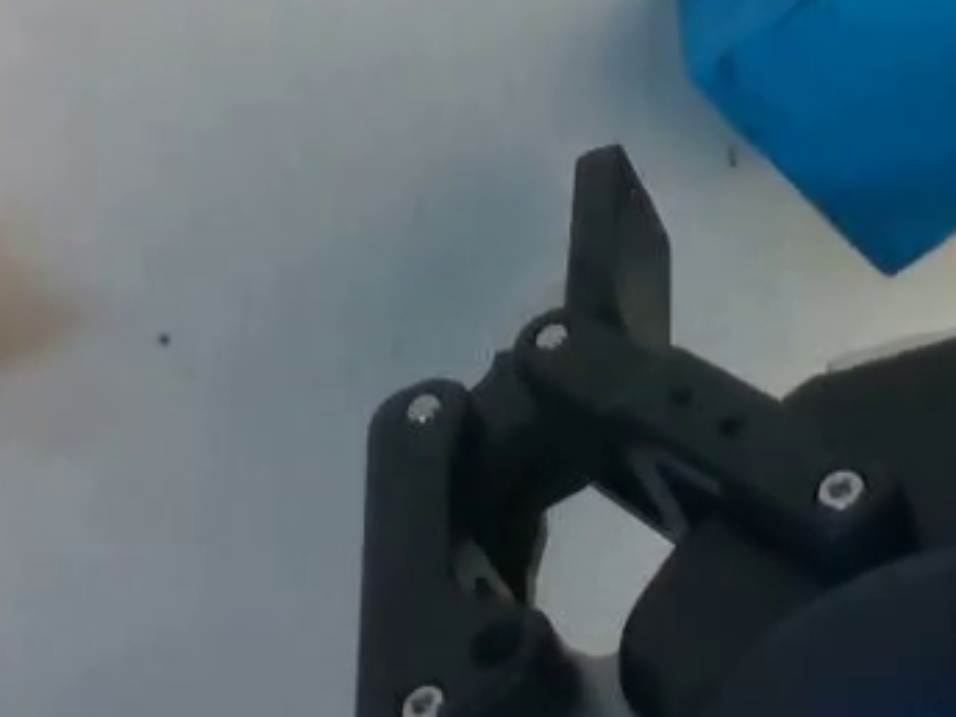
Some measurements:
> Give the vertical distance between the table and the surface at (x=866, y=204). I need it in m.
0.060 m
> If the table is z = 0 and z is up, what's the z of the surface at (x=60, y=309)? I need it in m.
0.000 m
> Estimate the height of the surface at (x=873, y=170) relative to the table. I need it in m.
0.060 m
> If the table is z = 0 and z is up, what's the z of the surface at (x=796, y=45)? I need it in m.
0.062 m
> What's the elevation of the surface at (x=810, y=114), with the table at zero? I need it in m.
0.061 m
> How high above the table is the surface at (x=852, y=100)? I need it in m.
0.061 m
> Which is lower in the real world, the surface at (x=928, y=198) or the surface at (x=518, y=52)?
The surface at (x=518, y=52)
